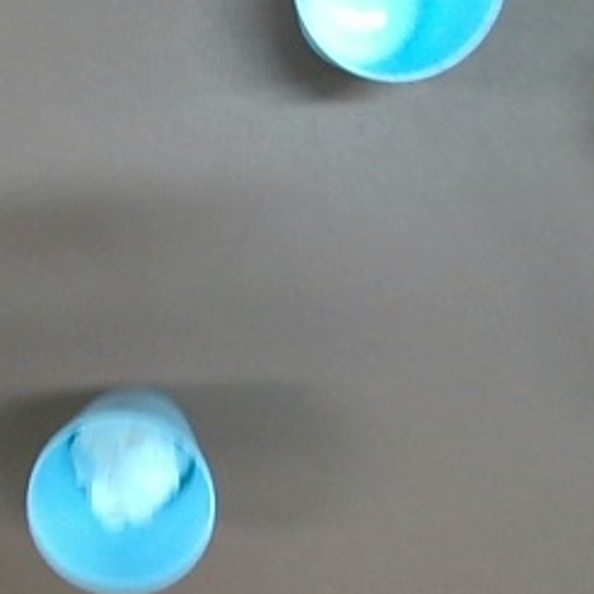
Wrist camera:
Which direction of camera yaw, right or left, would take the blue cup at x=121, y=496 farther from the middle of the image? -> right
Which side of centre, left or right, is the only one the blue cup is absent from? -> right
